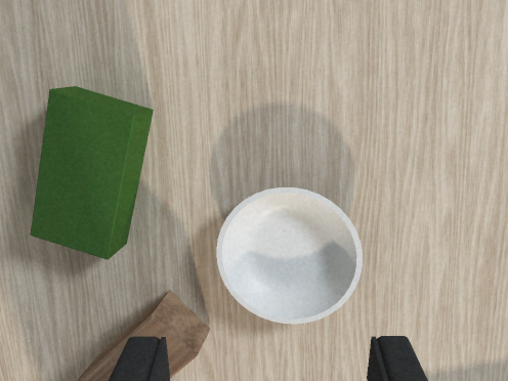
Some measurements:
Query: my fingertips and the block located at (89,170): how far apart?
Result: roughly 0.162m
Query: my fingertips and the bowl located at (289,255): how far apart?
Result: roughly 0.143m
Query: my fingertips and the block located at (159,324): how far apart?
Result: roughly 0.148m
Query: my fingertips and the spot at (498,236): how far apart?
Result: roughly 0.176m
